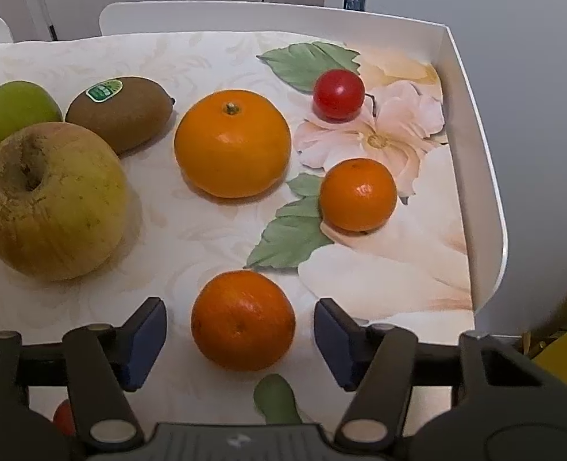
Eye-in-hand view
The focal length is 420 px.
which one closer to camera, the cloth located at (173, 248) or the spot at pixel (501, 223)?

The spot at pixel (501, 223) is closer to the camera.

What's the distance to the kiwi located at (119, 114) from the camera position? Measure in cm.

Around 21.6cm.

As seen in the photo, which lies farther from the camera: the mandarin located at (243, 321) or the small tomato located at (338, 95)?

The small tomato lies farther out.

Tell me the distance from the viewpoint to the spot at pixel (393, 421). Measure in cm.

It's about 6.3cm away.

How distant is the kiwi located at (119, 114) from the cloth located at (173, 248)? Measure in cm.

About 8.2cm.

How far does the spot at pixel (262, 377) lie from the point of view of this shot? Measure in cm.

It's about 16.8cm away.

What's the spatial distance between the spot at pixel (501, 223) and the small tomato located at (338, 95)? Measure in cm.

About 12.6cm, straight-line.

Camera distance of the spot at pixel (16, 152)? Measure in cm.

The depth is 15.5cm.

